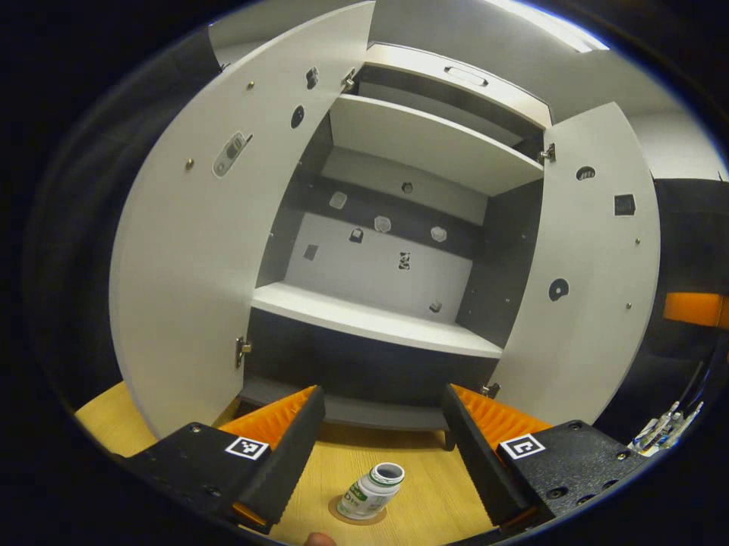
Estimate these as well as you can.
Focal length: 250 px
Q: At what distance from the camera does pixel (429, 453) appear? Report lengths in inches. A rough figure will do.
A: 15 inches
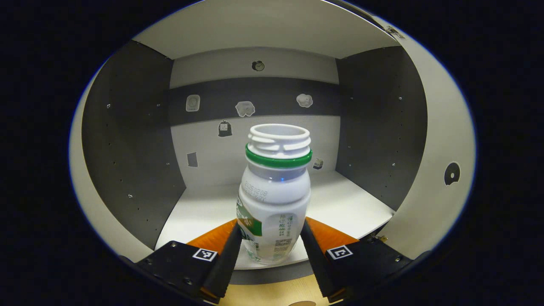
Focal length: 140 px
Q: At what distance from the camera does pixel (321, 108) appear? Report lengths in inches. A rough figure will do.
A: 14 inches
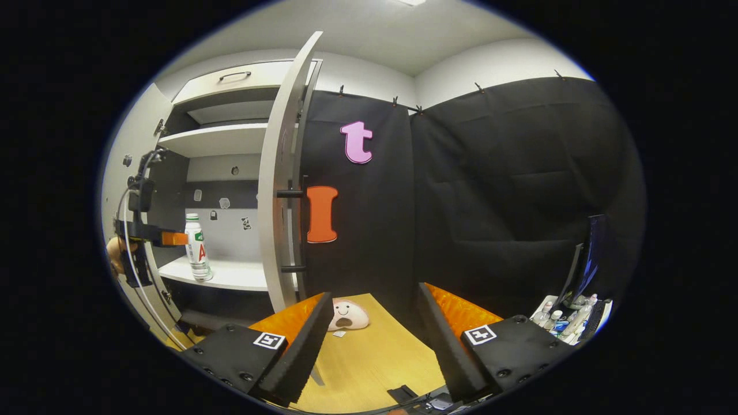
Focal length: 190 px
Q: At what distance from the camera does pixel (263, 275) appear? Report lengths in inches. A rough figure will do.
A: 18 inches
